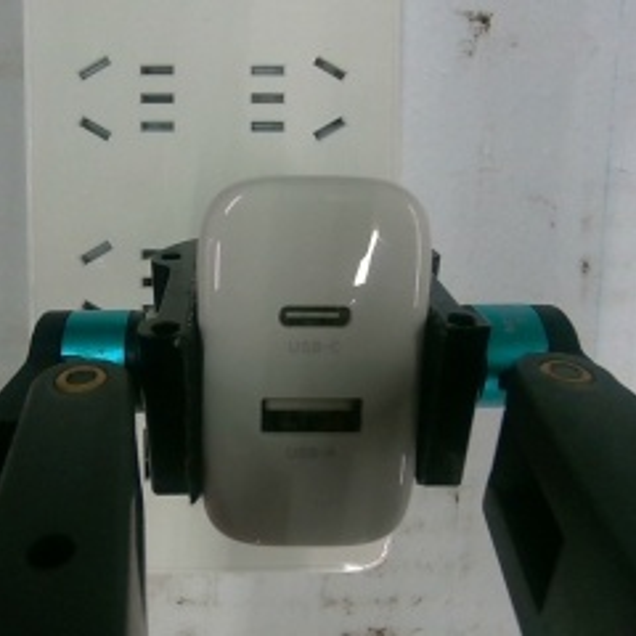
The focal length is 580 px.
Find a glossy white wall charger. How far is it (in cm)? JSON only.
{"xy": [316, 242], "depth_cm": 8.7}
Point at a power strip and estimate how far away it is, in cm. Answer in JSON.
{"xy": [194, 96], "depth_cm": 13.2}
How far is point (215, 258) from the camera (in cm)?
8.8
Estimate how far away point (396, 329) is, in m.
0.09
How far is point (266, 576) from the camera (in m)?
0.17
